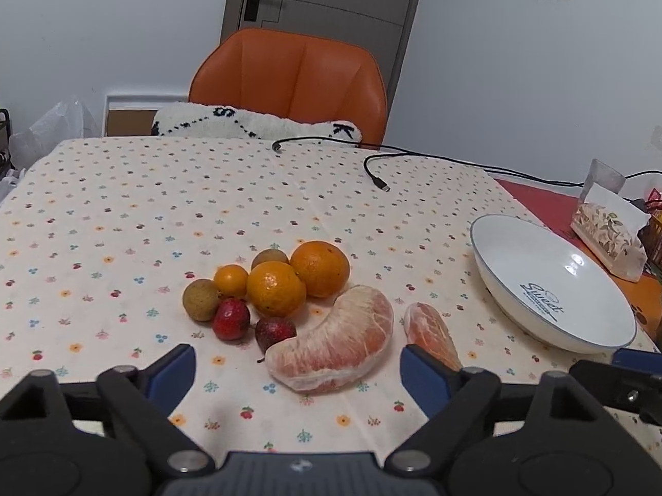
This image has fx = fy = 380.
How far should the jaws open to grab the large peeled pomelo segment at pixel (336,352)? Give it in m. 0.039
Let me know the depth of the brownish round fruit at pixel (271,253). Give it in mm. 268
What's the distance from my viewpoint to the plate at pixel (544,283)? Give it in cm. 34.4
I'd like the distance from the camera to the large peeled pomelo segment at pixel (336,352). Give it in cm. 20.6
